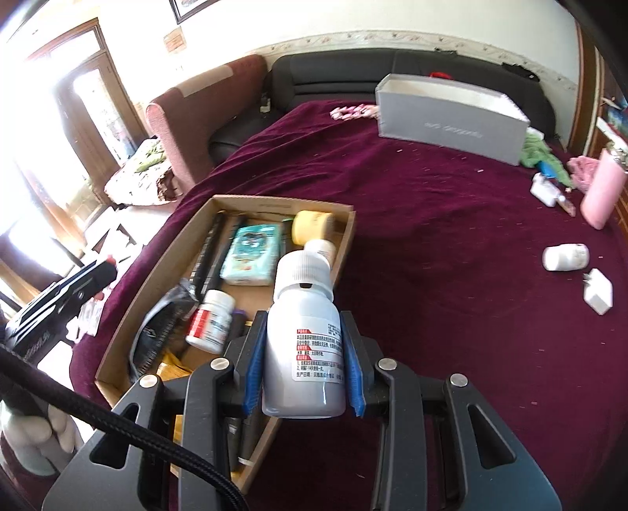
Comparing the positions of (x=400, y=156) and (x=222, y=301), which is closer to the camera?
(x=222, y=301)

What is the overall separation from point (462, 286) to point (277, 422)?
20.5 centimetres

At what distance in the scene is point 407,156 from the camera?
344 mm

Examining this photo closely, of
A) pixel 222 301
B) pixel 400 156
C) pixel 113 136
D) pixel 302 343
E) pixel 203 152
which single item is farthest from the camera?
pixel 113 136

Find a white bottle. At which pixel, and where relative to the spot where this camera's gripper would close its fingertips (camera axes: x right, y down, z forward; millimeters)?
(302,334), offset (-1, -7, -38)

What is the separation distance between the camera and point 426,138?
1.156 ft

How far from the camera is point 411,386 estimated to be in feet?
0.207

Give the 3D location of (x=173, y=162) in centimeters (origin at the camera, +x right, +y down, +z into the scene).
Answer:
(-73.9, -55.6, 118.2)

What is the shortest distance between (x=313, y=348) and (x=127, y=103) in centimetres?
341.9

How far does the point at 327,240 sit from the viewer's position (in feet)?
0.798

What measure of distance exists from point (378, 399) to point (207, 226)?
1.002ft

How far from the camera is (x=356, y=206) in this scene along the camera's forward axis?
0.972ft

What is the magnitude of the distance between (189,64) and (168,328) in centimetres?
243.9

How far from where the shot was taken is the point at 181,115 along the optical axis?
98.5 cm

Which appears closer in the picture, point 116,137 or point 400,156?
point 400,156

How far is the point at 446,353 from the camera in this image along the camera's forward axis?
0.168 metres

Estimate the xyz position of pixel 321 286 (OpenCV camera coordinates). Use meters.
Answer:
(0.009, 0.013, 0.111)

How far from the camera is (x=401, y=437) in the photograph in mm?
46

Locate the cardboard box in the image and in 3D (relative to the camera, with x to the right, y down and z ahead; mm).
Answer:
(345, 235), at (42, -22, 227)
